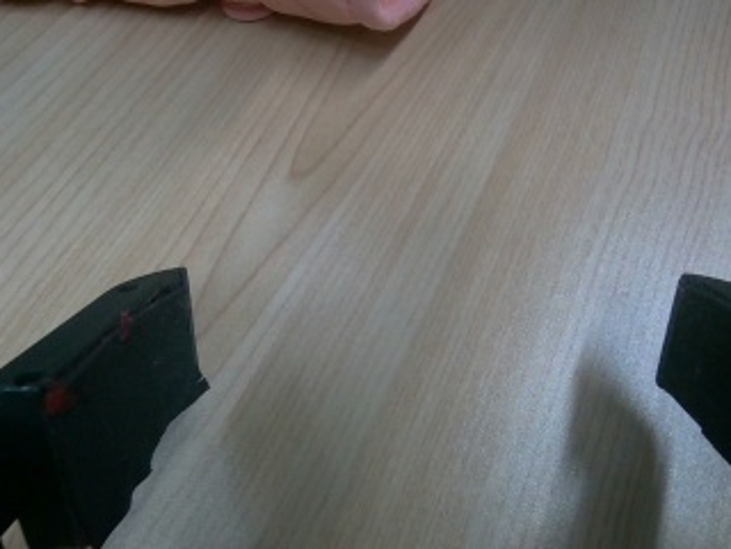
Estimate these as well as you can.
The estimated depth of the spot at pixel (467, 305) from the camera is 4 inches.
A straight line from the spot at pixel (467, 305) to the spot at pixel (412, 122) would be 2 inches long.
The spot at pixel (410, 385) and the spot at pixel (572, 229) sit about 2 inches from each other.
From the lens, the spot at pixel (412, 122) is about 5 inches away.
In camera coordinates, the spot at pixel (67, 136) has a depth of 6 inches.
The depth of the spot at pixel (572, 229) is 5 inches.
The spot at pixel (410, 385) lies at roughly 4 inches from the camera.
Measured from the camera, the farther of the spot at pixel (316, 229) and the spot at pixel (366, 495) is the spot at pixel (316, 229).
